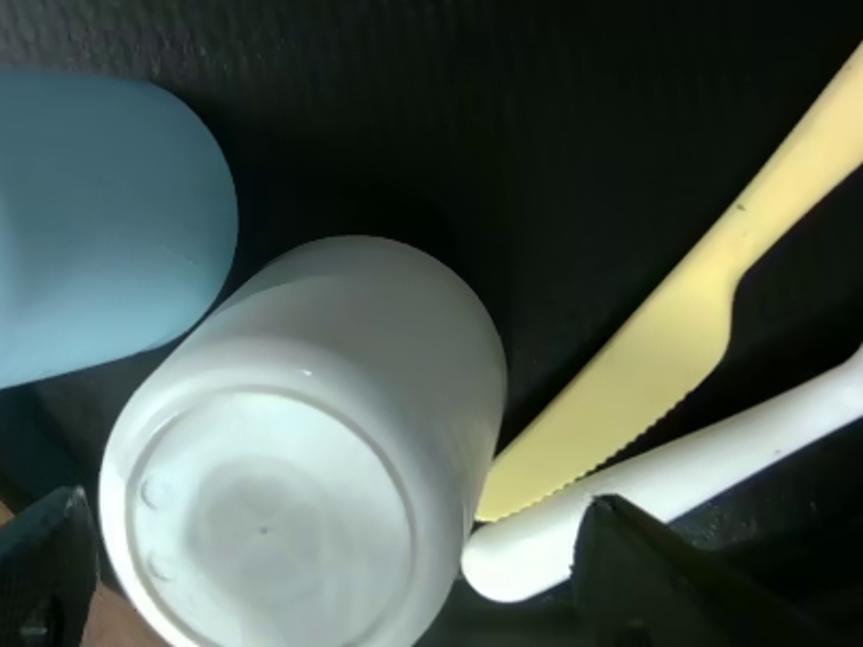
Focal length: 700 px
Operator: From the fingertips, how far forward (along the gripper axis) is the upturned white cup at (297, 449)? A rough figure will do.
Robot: 12mm.
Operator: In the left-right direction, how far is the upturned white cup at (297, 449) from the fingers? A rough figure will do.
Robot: Left 6mm.
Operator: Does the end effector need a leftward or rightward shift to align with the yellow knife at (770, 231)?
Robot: Right.
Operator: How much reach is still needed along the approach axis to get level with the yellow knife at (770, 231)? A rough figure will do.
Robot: 79mm.
